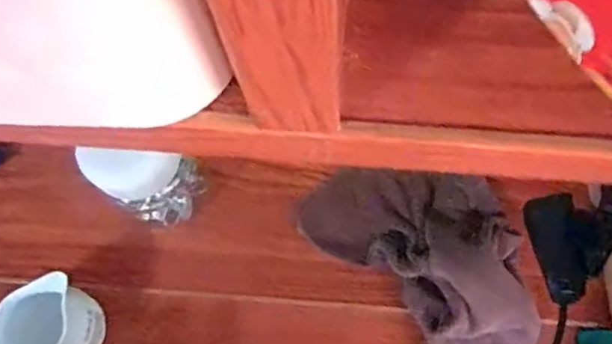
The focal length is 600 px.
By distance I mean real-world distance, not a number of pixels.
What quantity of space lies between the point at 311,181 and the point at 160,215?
13.3 cm

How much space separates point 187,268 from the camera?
0.52 meters

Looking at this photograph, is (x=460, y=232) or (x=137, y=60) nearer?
(x=137, y=60)

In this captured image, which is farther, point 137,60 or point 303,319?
point 303,319

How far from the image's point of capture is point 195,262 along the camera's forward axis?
523 millimetres

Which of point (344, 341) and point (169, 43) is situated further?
point (344, 341)

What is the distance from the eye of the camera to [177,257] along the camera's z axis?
0.52m

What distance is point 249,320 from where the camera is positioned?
1.696 ft

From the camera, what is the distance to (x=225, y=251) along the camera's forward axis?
524 mm

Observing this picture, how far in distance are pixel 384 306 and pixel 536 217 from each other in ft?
0.49

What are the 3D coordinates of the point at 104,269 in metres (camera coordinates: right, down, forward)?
(-0.170, 0.083, 0.515)

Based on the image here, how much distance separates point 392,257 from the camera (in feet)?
1.61

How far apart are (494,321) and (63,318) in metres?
0.33

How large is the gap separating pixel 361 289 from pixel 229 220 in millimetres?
128

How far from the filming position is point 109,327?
50.7 centimetres

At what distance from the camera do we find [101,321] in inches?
19.71

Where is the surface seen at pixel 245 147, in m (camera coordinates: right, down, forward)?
(-0.015, -0.006, 0.149)

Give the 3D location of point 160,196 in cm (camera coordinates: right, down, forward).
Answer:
(-12.3, 2.1, 51.7)

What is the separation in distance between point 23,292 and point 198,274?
13.3 cm

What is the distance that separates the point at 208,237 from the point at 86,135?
37.6cm

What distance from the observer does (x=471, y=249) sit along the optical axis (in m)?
0.48
